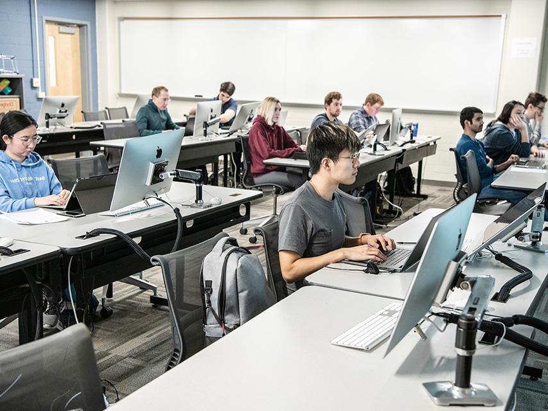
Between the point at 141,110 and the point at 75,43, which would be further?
the point at 75,43

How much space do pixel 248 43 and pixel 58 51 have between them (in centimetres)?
317

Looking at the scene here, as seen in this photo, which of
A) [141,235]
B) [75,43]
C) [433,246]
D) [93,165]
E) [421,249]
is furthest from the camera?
[75,43]

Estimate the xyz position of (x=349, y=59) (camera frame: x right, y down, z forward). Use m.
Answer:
(1.09, -2.10, 8.79)

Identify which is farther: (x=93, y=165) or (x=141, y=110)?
(x=141, y=110)

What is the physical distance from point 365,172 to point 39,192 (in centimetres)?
295

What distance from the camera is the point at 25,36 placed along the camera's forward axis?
30.1 ft

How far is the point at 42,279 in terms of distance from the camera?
253 centimetres

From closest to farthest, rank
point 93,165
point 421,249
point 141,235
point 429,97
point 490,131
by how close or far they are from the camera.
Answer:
1. point 421,249
2. point 141,235
3. point 93,165
4. point 490,131
5. point 429,97

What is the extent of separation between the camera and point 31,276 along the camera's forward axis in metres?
2.46

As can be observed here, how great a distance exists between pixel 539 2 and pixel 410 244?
19.7 ft

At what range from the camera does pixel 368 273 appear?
7.64 feet

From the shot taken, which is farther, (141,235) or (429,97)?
(429,97)

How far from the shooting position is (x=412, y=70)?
27.7 feet

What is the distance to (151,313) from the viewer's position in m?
3.66

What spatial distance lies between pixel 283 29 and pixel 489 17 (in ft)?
9.61

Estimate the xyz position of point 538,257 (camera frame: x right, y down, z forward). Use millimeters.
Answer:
(1158, 230, 2682)

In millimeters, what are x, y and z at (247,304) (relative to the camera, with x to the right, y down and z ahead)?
(-87, 316, 1967)

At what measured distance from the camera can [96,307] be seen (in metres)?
3.59

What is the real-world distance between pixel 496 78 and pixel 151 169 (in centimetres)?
622

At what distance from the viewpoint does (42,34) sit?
9.45m

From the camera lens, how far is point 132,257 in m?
3.02

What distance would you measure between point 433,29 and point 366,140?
8.94 ft
